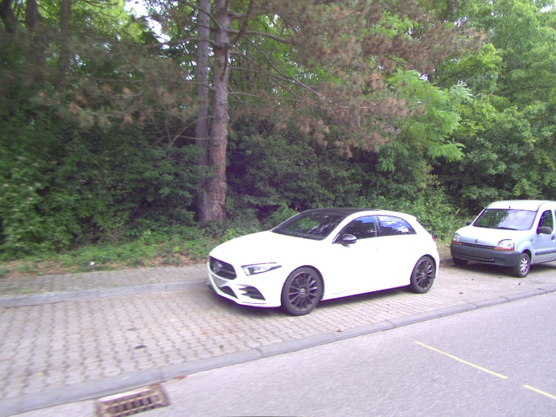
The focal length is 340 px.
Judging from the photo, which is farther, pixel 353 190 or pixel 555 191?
pixel 555 191

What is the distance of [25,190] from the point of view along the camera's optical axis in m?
5.90

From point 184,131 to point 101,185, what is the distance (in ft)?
11.3

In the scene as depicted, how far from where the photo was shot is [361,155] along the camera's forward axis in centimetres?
1403

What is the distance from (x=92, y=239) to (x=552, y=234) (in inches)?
453

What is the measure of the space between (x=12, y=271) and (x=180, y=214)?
3706 millimetres

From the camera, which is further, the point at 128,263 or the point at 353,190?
the point at 353,190

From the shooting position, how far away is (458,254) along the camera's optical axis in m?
8.95

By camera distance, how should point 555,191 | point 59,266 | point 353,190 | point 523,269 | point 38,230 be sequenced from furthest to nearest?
point 555,191, point 353,190, point 523,269, point 38,230, point 59,266

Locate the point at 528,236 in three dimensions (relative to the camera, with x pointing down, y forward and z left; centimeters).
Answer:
(65, 840, -596)

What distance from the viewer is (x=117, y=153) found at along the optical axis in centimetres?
747

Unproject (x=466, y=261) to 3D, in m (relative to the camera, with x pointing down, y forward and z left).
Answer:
(1.41, 9.75, -5.25)

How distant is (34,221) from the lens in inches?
246

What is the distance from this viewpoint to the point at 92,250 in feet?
20.9

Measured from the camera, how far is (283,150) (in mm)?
10720

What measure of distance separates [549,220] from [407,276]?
5661mm

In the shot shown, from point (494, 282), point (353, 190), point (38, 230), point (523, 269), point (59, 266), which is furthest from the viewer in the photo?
point (353, 190)

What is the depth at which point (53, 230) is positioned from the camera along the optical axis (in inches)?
261

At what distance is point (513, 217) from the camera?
1048 centimetres

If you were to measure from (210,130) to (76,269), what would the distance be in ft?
15.3

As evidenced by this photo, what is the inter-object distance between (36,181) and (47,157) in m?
0.72

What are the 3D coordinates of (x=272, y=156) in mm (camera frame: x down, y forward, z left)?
(-1489, 10195, 180)

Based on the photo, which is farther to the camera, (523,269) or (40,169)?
(523,269)
